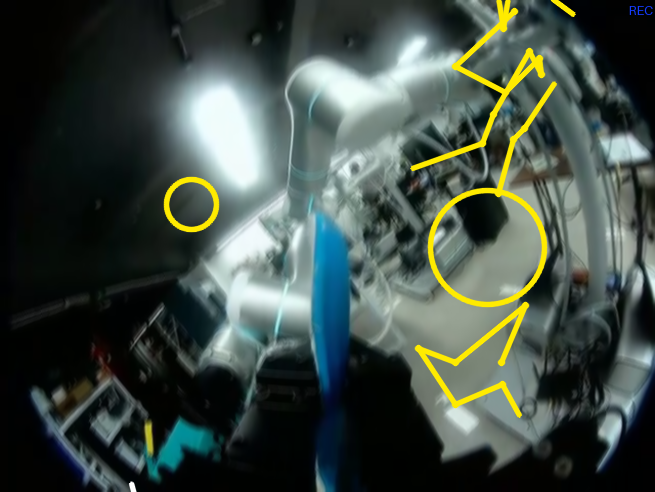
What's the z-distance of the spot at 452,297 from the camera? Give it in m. About 1.47 metres
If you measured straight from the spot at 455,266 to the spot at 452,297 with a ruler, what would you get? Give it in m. About 0.38 metres
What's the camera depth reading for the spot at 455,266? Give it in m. About 1.73 metres
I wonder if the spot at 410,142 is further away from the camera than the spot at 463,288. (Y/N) Y
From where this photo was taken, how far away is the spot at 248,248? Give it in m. About 4.64 metres
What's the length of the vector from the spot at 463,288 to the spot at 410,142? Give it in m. About 1.40 metres
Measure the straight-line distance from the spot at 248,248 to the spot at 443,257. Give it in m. About 4.17 metres
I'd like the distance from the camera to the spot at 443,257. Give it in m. About 1.67 metres
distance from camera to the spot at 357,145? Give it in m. About 0.30 metres
